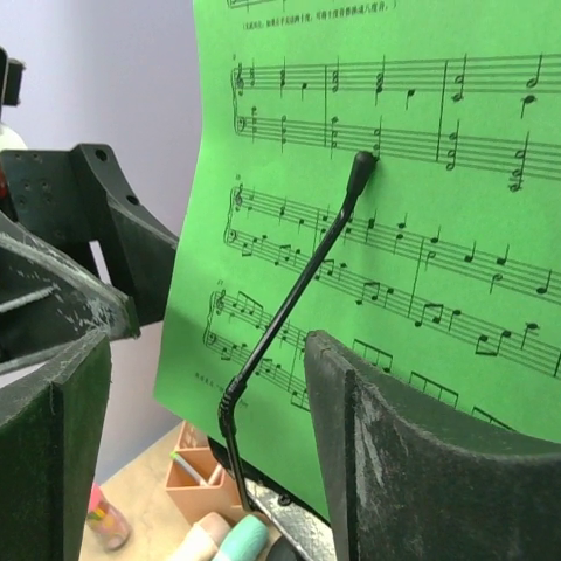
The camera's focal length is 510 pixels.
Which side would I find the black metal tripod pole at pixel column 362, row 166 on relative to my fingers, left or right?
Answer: right
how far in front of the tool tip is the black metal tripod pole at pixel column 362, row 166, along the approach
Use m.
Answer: 0.045
